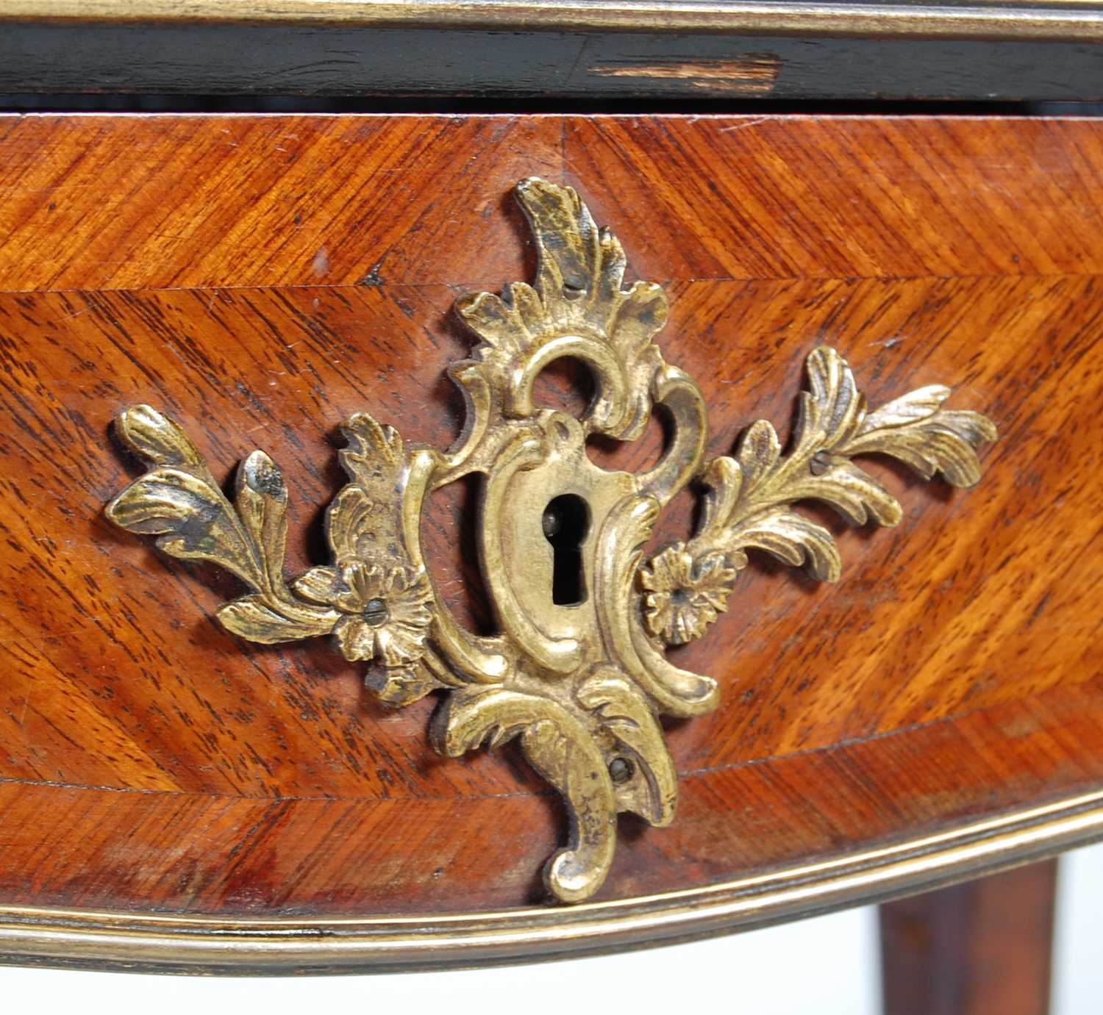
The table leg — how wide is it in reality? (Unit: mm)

37 millimetres

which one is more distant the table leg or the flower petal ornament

The table leg

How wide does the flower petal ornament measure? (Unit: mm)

119 millimetres

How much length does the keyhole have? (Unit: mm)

15 millimetres

